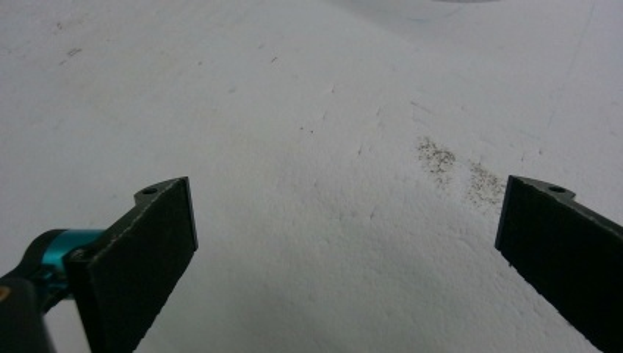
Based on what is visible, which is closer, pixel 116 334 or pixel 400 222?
pixel 116 334

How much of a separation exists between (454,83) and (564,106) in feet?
0.19

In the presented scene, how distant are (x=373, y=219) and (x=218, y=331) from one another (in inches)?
3.03

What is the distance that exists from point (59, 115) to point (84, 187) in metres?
0.05

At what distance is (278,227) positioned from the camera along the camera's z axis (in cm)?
14.0

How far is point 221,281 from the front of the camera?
0.13m

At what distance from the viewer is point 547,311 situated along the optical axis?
120 millimetres

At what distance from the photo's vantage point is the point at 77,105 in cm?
17.5

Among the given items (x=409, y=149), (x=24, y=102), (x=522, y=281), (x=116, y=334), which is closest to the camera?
(x=116, y=334)

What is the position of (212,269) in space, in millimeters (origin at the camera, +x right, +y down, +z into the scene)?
(-41, 39, 132)

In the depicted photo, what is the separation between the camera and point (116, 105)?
174 mm

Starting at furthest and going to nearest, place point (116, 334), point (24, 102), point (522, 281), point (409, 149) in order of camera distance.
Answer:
point (24, 102)
point (409, 149)
point (522, 281)
point (116, 334)

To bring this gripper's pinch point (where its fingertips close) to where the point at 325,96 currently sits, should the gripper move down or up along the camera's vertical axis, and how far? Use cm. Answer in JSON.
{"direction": "up", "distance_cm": 5.0}

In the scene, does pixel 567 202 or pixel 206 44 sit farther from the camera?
pixel 206 44

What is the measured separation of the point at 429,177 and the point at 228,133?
10.2 cm

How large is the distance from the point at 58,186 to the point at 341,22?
0.593 ft

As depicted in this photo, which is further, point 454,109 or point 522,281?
point 454,109

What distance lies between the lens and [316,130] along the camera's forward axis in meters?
0.16

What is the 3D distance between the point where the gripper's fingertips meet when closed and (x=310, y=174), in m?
0.04

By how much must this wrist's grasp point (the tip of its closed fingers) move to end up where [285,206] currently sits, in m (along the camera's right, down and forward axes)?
(-0.020, 0.007, 0.032)

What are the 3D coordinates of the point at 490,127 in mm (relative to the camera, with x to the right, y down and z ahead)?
(92, -25, 163)

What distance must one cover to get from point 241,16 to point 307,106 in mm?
87

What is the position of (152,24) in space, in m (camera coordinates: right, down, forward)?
(-0.104, -0.099, 0.208)

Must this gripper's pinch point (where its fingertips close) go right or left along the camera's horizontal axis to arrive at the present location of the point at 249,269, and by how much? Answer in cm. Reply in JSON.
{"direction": "left", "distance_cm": 3.4}

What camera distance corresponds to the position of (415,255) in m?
0.13

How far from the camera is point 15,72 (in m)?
0.19

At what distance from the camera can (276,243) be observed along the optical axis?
0.448ft
